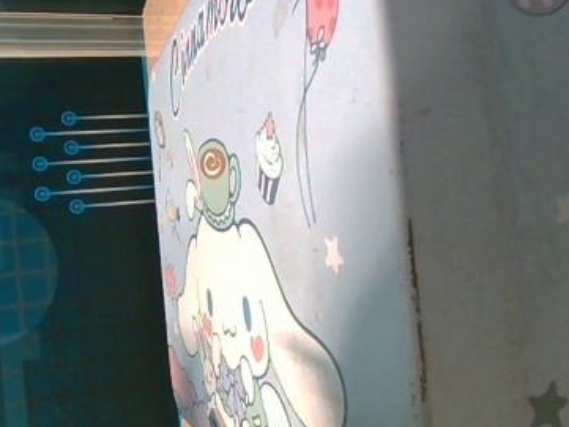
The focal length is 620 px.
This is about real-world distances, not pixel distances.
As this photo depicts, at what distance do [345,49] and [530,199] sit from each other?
0.103ft

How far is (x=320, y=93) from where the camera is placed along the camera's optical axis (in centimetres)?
9.4

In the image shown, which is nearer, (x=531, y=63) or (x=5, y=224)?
(x=531, y=63)

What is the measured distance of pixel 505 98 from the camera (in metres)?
0.082

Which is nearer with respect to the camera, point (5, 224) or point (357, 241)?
point (357, 241)

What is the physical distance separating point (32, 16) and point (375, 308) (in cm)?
75.3

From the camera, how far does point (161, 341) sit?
29.83 inches

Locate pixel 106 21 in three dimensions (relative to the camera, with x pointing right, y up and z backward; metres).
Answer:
(-0.218, 0.235, -0.752)

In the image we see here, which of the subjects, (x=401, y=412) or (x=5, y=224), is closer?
(x=401, y=412)

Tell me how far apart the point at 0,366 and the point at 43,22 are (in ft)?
1.341

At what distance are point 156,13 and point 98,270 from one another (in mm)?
312

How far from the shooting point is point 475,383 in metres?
0.075

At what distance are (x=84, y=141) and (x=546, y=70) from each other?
0.732m

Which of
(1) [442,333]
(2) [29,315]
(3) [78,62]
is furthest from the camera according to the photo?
(3) [78,62]

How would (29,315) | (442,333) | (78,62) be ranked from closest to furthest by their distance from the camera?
1. (442,333)
2. (29,315)
3. (78,62)

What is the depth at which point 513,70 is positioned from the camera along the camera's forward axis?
0.083 metres

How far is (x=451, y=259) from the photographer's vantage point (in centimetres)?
7.6

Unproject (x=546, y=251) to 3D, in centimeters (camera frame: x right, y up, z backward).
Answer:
(3.4, -0.5, -8.2)

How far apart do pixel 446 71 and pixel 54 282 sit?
717 millimetres

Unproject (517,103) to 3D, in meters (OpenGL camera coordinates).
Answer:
(0.031, 0.014, -0.083)

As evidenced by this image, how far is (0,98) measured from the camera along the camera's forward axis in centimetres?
72.8

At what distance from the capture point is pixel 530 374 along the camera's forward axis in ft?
0.258

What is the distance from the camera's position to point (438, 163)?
77 mm
